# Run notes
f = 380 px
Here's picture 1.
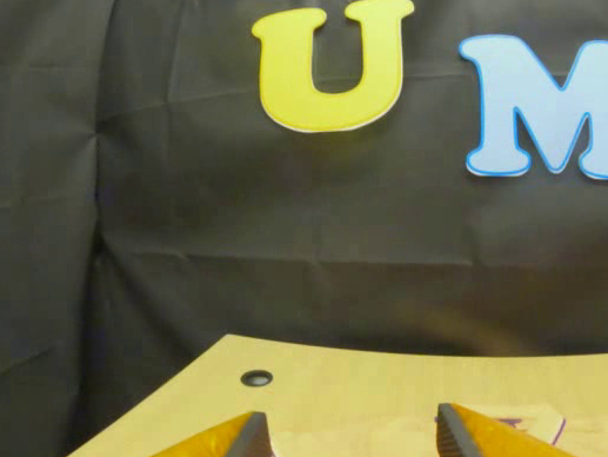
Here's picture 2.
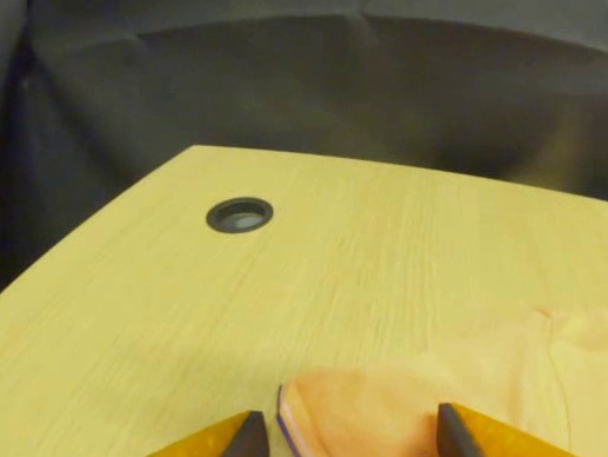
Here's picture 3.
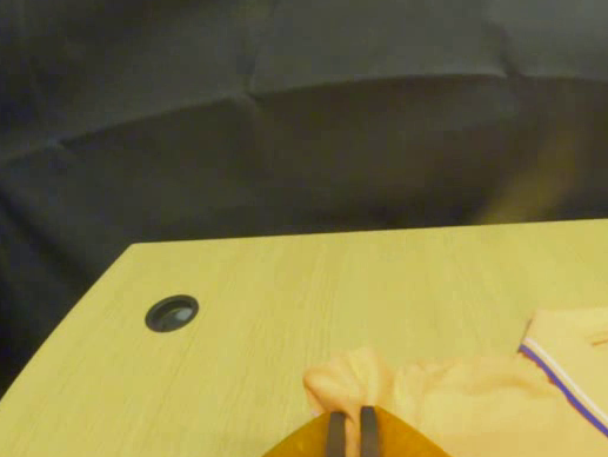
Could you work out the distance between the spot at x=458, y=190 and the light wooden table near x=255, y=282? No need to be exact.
approx. 29 cm
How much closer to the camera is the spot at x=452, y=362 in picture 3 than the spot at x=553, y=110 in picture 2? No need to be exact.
13 cm
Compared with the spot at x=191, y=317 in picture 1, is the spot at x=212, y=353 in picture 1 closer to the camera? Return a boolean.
true
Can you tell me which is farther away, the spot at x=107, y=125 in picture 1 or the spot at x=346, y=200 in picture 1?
the spot at x=107, y=125 in picture 1
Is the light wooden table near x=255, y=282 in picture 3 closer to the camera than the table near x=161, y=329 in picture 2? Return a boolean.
false
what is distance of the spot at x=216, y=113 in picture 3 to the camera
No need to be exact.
approx. 47 cm
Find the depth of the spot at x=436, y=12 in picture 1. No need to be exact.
approx. 67 cm
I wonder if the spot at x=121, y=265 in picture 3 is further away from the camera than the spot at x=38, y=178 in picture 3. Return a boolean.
false
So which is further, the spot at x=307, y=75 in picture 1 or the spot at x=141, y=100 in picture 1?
the spot at x=141, y=100 in picture 1
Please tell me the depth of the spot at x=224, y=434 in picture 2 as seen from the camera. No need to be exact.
approx. 12 cm
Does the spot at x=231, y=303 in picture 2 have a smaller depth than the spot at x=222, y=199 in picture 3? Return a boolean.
true
